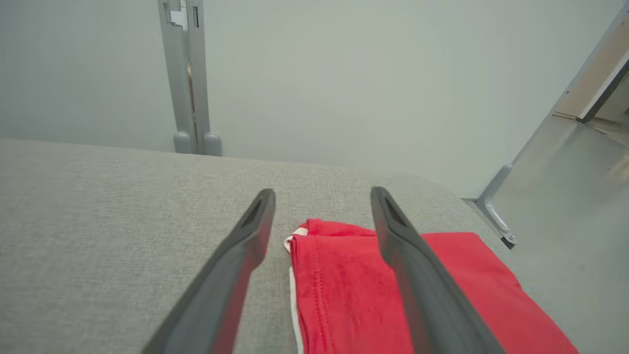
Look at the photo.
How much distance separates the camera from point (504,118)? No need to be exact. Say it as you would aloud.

Sixty-nine centimetres

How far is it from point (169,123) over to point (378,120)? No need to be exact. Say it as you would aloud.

Fifty-one centimetres

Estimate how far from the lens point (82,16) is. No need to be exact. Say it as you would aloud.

Forty-one centimetres

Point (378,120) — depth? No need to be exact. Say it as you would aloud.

Sixty-three centimetres

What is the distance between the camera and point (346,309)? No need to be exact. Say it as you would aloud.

Sixteen centimetres

